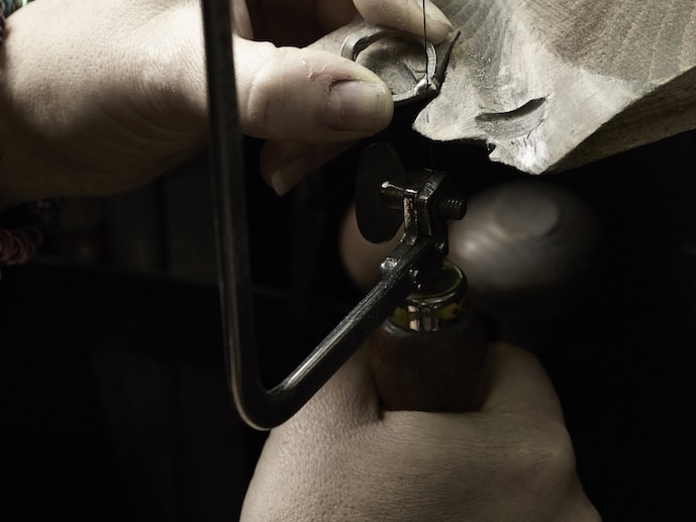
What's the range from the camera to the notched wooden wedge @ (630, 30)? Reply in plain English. Roughly 34.7 centimeters.
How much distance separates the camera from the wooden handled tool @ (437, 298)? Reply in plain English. I'd estimate 34.7 centimeters.
